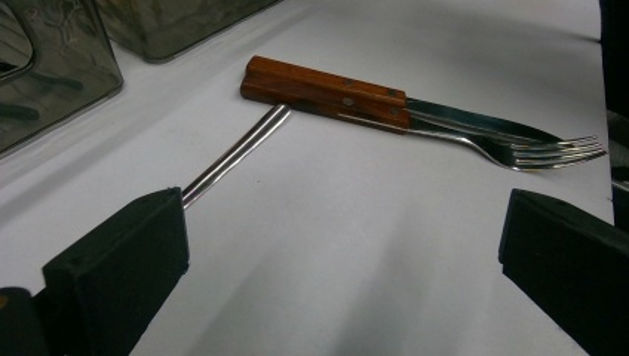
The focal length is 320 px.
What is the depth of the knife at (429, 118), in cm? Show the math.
True size ≈ 17.2 cm
Opposite edges: (245, 75), (532, 142)
Apparent size = sqrt((532 - 245)^2 + (142 - 75)^2) = 295 px
Depth = focal length * true size / apparent size = 320 * 17.2 / 295 = 18.7 cm
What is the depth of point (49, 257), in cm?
11.5
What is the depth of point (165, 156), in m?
0.151
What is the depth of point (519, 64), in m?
0.261
